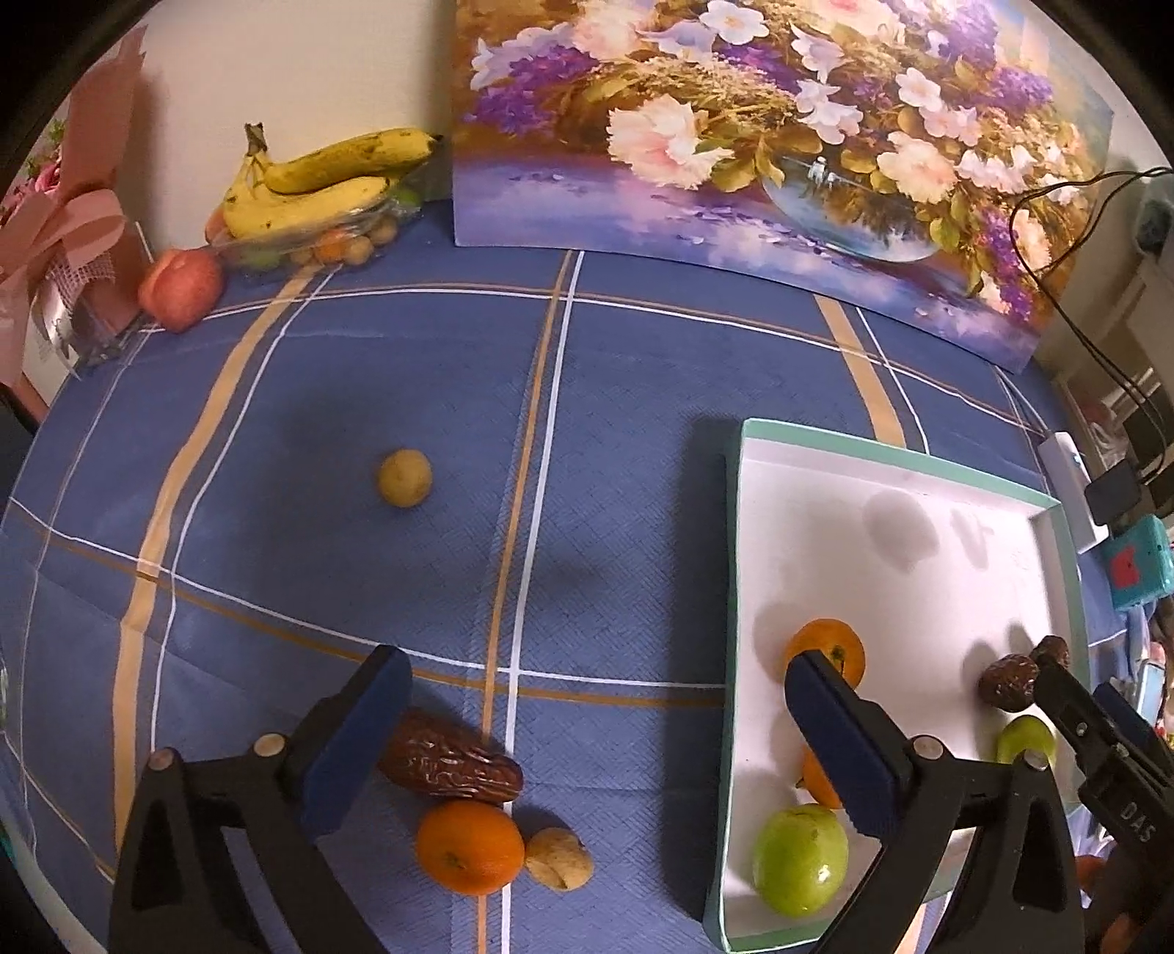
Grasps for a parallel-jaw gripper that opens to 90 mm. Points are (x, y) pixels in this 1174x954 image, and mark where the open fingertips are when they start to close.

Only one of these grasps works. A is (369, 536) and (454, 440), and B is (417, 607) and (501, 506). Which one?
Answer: A

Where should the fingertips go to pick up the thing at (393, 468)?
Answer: [[340, 501], [481, 467]]

